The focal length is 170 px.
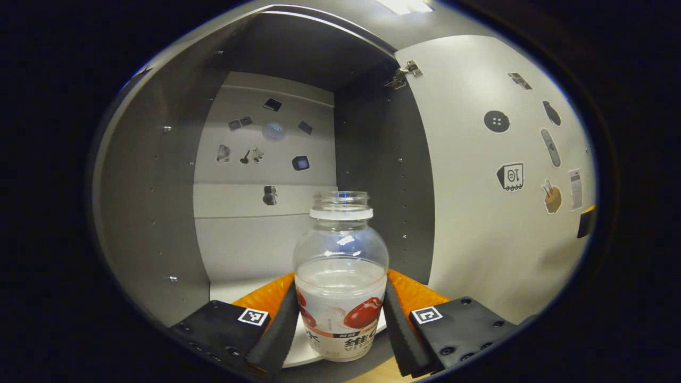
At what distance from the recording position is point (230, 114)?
1.005 ft

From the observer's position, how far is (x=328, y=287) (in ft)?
0.277

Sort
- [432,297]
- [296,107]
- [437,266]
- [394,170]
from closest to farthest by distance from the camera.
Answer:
[432,297], [437,266], [394,170], [296,107]

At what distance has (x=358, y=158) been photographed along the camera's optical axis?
0.393 metres

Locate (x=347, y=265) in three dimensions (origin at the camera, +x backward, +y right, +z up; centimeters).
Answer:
(-9.1, 0.5, -4.8)

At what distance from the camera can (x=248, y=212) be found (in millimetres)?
314

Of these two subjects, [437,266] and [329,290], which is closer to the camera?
[329,290]

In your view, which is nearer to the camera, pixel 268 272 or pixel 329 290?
pixel 329 290

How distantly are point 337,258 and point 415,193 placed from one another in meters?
0.228

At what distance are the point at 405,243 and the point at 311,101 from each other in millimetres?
494

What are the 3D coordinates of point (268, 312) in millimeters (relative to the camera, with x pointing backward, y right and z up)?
(-69, -41, -79)

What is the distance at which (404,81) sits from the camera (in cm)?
27.6

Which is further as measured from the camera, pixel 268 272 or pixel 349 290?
pixel 268 272

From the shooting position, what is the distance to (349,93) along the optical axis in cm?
43.1

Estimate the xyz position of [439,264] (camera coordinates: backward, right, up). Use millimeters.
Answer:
(-217, 162, -130)

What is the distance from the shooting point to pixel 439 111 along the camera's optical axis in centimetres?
22.2

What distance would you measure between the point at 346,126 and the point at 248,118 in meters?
0.260

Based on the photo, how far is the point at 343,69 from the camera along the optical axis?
0.361 m

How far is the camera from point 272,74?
36.5 centimetres

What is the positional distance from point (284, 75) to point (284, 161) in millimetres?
323

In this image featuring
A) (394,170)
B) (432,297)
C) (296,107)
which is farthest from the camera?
(296,107)

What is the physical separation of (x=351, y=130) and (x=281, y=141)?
18.4cm

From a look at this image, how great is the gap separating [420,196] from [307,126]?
347 mm
